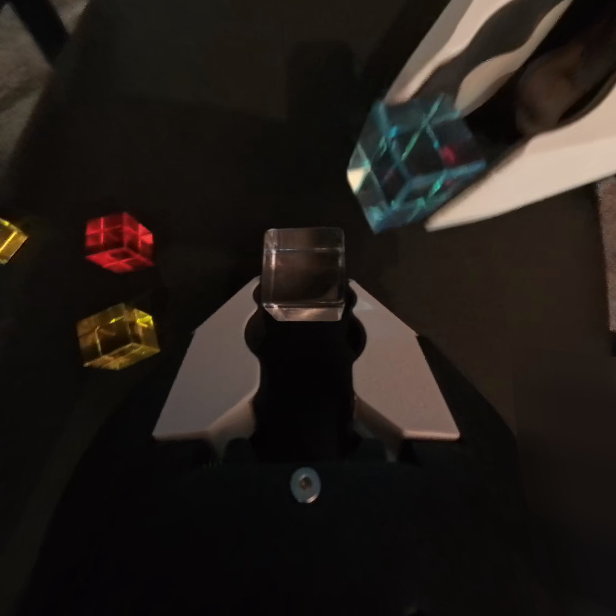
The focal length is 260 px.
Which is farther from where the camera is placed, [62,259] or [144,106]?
[144,106]

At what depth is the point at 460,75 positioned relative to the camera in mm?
75

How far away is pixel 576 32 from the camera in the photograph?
0.097 meters

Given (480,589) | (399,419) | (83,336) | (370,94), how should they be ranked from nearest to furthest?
(480,589) < (399,419) < (83,336) < (370,94)

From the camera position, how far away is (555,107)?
116 mm

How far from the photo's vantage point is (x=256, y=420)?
0.236 ft

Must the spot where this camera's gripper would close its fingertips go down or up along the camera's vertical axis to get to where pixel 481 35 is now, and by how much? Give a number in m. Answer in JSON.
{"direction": "up", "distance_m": 0.055}

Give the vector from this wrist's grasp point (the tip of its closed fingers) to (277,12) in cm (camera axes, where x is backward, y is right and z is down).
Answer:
(-4.5, -2.4, -20.9)

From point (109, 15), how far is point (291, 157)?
21.0 cm

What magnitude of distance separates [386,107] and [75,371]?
19.9 cm

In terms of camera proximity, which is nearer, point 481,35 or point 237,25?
point 481,35

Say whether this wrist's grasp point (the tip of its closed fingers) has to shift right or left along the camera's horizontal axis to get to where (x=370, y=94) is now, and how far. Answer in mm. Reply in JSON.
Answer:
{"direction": "right", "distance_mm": 43}

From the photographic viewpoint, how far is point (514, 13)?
0.067 metres

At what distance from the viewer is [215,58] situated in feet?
0.640

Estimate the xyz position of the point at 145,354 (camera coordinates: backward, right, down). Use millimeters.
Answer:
(-147, -92, 26)

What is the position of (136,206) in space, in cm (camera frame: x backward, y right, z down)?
(-17.9, -11.9, -7.1)

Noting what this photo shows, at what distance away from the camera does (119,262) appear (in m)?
0.159

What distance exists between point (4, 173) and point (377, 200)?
294 millimetres

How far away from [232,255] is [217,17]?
19.7 centimetres

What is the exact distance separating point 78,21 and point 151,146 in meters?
0.155

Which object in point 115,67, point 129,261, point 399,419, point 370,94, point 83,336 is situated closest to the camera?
point 399,419

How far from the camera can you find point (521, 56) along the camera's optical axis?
9.6 cm

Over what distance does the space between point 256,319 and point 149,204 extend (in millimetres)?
138

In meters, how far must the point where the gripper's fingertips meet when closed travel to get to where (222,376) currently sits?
0.087

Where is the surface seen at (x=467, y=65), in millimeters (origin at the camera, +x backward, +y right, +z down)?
(-73, 45, -69)

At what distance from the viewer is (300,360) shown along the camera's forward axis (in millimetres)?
147

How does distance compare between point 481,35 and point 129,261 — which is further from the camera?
point 129,261
